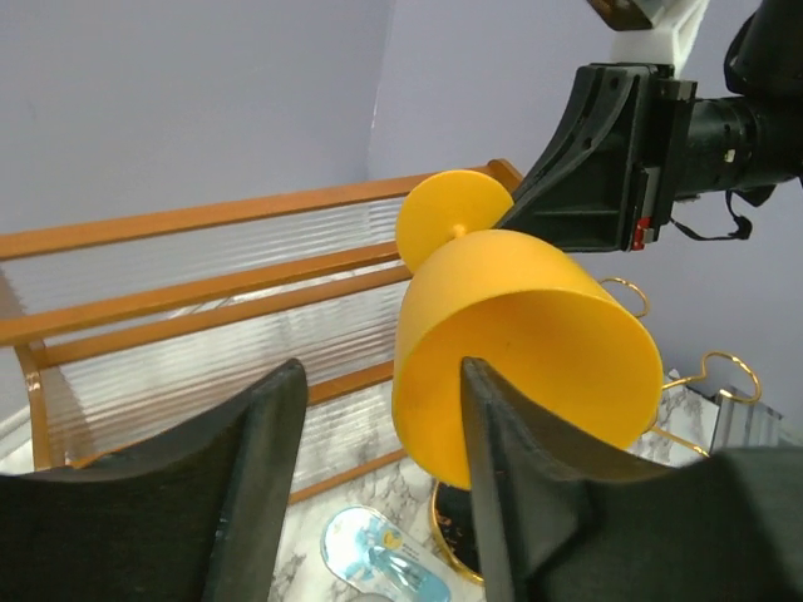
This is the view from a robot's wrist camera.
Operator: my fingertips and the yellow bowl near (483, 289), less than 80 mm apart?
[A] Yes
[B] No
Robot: A
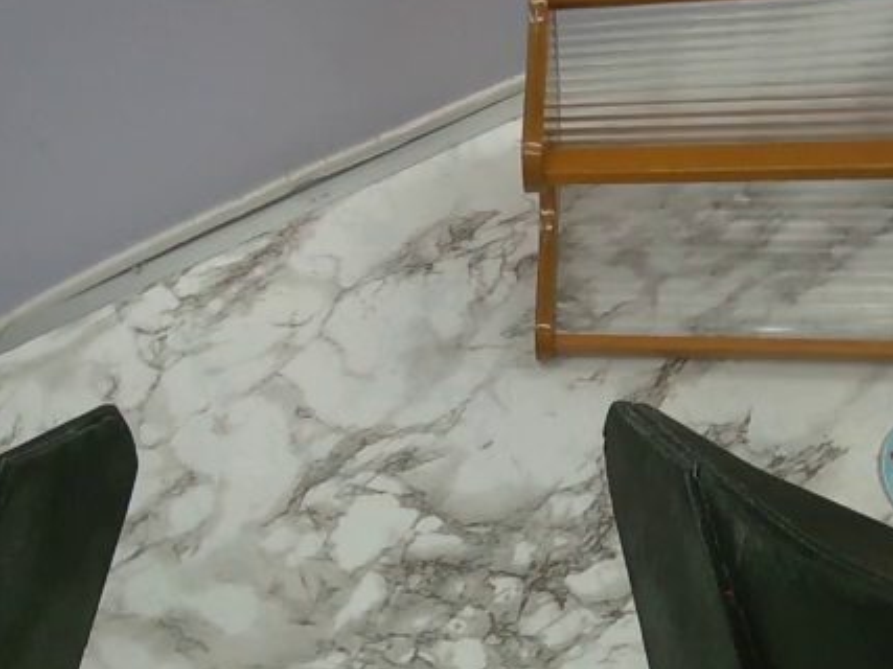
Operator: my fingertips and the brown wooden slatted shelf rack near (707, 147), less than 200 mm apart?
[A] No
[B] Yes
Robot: A
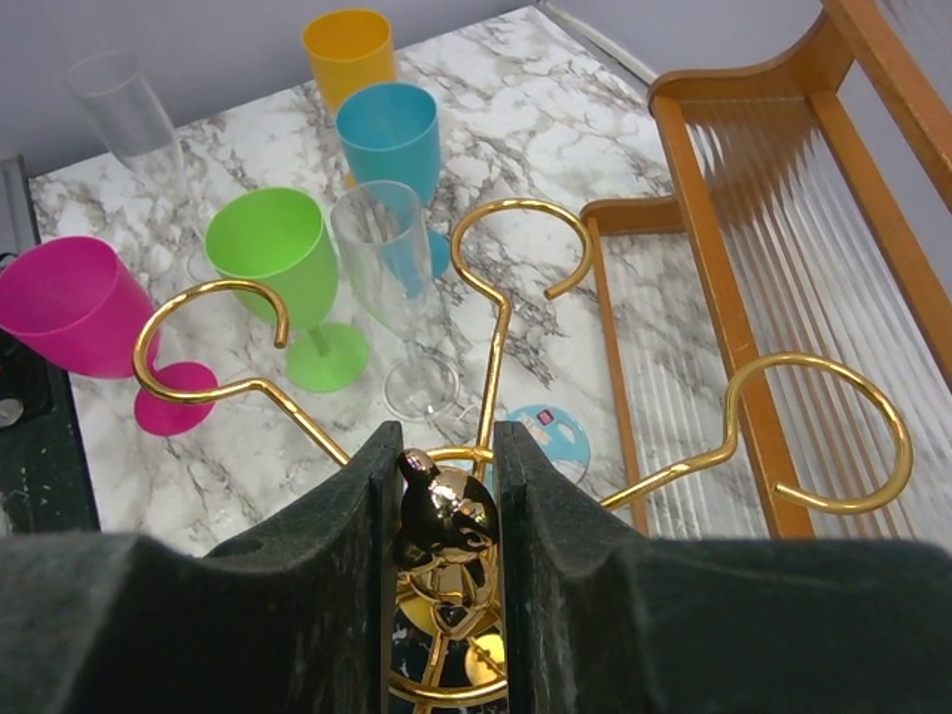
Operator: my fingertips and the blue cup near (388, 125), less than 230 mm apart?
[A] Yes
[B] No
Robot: B
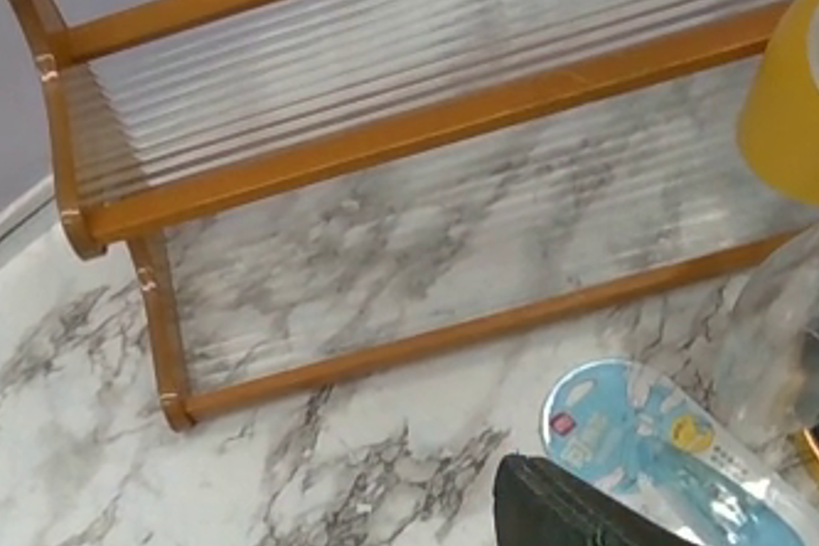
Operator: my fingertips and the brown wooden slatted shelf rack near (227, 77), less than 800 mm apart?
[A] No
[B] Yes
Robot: B
